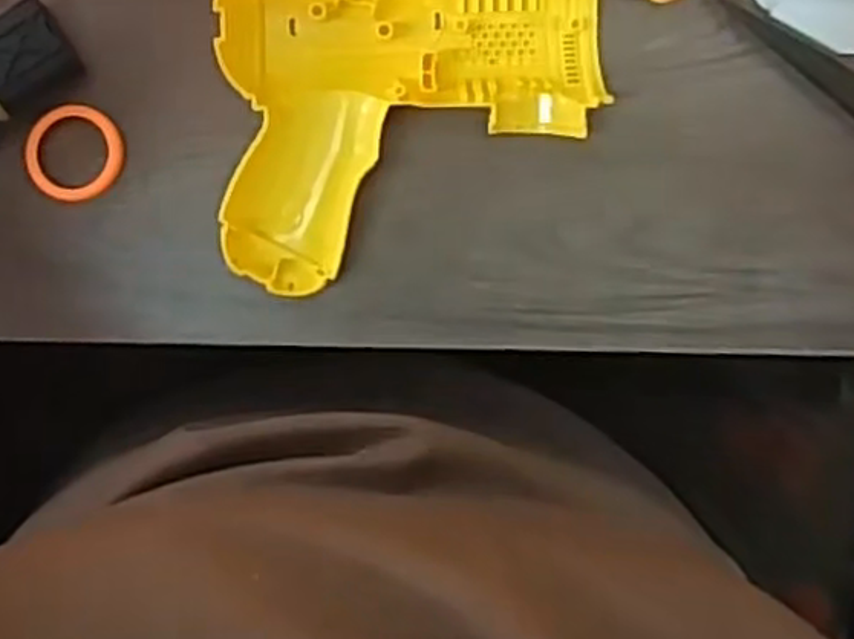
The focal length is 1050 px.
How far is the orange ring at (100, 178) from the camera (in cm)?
38.6
